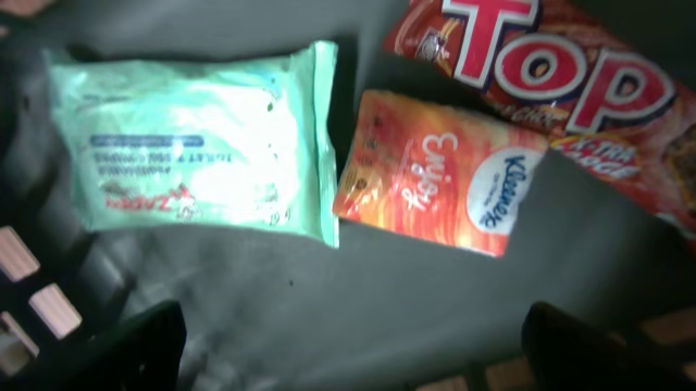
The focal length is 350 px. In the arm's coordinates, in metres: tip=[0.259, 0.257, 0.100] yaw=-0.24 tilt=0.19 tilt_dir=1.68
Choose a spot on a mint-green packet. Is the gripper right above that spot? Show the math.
Mint-green packet: at (197, 137)
Going straight down, the gripper lands at: (359, 218)
Error right in the picture ≈ -0.068 m
Error up in the picture ≈ 0.041 m
Picture right, in the arm's axes = (cos(yaw), sin(yaw)) = (cos(-0.24), sin(-0.24)) = (0.971, -0.238)
Picture up, in the arm's axes = (-sin(yaw), cos(yaw)) = (0.238, 0.971)
Move = error right × picture right + error up × picture up = -0.068 × (0.971, -0.238) + 0.041 × (0.238, 0.971) = (-0.056, 0.056) m
New position = tip + move = (0.259, 0.257) + (-0.056, 0.056) = (0.203, 0.313) m
Length of the move = √((-0.056)² + 0.056²) = 0.079 m
Lined up (within 0.02 m)? 0.079 ≥ 0.02, so no
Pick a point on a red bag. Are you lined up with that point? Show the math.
Red bag: at (525, 49)
Going straight down, the gripper lands at: (359, 218)
Error right in the picture ≈ 0.061 m
Error up in the picture ≈ 0.076 m
Picture right, in the arm's axes = (cos(yaw), sin(yaw)) = (cos(-0.24), sin(-0.24)) = (0.971, -0.238)
Picture up, in the arm's axes = (-sin(yaw), cos(yaw)) = (0.238, 0.971)
Move = error right × picture right + error up × picture up = 0.061 × (0.971, -0.238) + 0.076 × (0.238, 0.971) = (0.077, 0.059) m
New position = tip + move = (0.259, 0.257) + (0.077, 0.059) = (0.336, 0.316) m
Length of the move = √(0.077² + 0.059²) = 0.097 m
Lined up (within 0.02 m)? 0.097 ≥ 0.02, so no
